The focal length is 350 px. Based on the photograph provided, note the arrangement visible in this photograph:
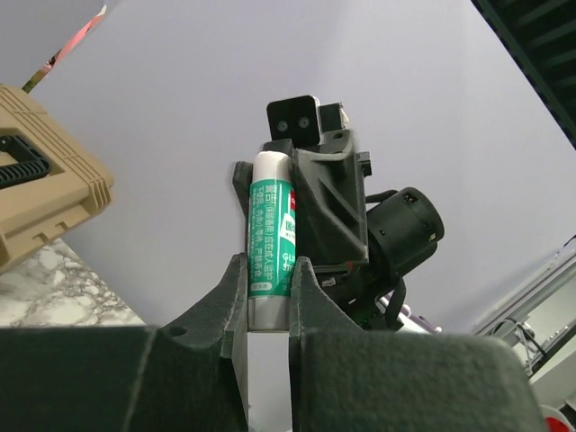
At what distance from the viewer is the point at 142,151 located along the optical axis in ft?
2.445

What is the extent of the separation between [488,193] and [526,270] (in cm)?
20.2

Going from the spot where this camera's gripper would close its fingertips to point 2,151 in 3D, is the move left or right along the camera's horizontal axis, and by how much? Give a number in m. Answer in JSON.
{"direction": "left", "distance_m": 0.352}

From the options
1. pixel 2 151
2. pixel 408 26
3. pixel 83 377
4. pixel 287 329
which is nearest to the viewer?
pixel 83 377

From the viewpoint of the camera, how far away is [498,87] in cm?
70.7

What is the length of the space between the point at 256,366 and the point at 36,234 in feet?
1.920

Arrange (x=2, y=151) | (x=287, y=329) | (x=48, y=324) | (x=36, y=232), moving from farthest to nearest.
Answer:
(x=48, y=324)
(x=2, y=151)
(x=36, y=232)
(x=287, y=329)

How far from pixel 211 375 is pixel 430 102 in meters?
0.768

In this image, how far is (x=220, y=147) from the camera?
74.2 cm

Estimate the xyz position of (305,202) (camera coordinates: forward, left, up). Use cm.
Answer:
(15.4, -0.6, 0.8)

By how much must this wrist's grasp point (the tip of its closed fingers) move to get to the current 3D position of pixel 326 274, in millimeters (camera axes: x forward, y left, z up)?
(59, -27, -13)

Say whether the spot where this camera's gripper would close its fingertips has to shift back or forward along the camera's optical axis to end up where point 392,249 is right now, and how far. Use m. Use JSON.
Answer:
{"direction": "forward", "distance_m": 0.147}

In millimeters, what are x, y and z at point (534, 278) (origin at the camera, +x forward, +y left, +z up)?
(784, -546, -131)

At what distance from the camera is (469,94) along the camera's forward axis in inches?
27.94

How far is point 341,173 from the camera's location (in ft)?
0.701

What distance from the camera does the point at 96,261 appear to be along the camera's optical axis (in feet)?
2.566

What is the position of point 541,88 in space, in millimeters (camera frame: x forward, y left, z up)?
(2245, -1611, 848)

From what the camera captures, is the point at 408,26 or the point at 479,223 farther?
the point at 479,223

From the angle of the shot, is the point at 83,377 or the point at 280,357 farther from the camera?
the point at 280,357

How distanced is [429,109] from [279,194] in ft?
2.226

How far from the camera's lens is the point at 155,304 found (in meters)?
0.798

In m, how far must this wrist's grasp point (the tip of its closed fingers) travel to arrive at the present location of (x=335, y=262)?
0.050

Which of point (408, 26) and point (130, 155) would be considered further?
point (130, 155)

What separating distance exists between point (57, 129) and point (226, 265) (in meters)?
0.407

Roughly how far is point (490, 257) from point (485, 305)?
0.112 m

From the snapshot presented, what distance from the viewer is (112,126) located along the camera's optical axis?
737mm

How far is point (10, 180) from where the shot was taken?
1.241 ft
